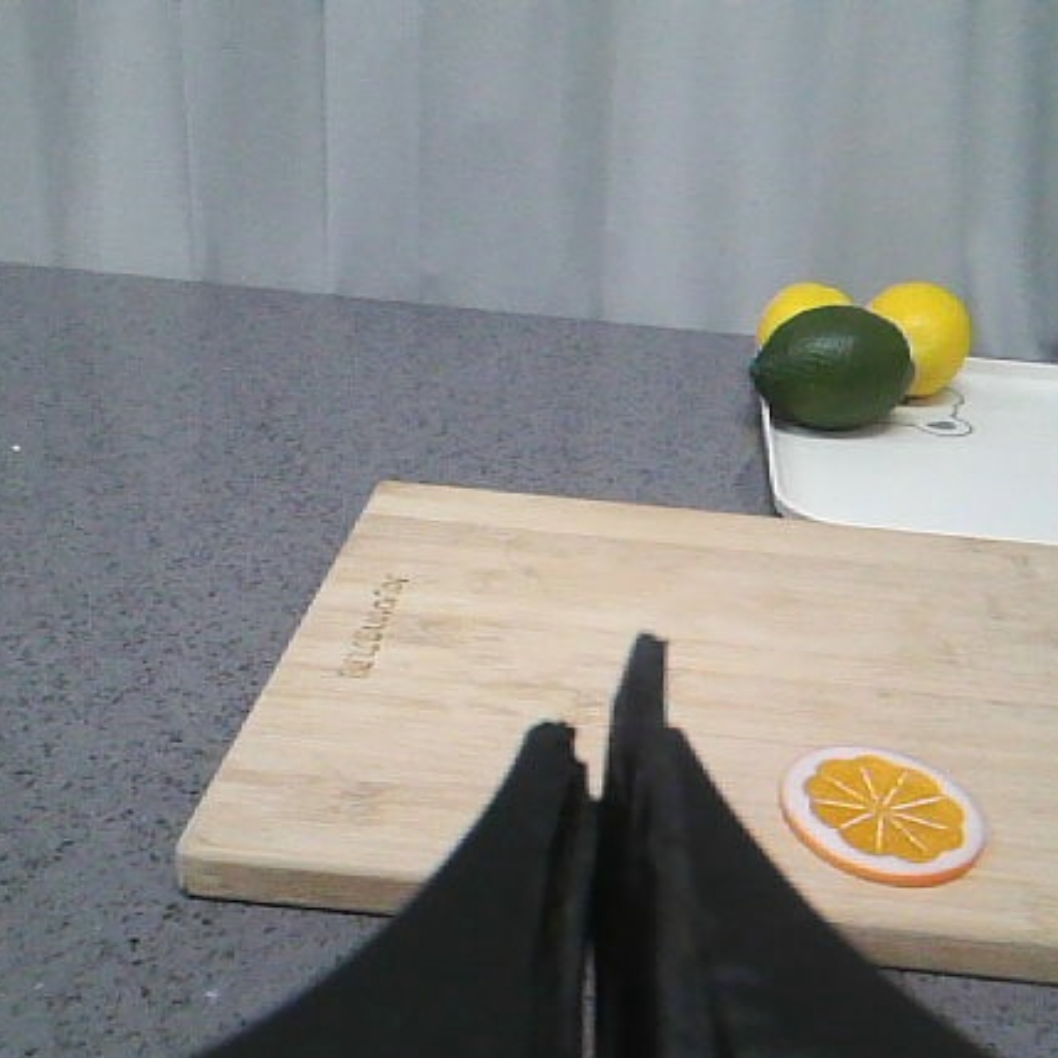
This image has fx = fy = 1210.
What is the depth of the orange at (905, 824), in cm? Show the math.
Actual span ≈ 5.9 cm
Edge pixels: (782, 783), (981, 849)
Span in the image = √((981 − 782)² + (849 − 783)²) = 210 px
Depth = focal length × actual span / span in the image = 1210 × 5.9 / 210 = 34.0 cm
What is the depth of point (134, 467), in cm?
57.5
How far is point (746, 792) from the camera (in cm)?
36.7
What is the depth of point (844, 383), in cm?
64.9
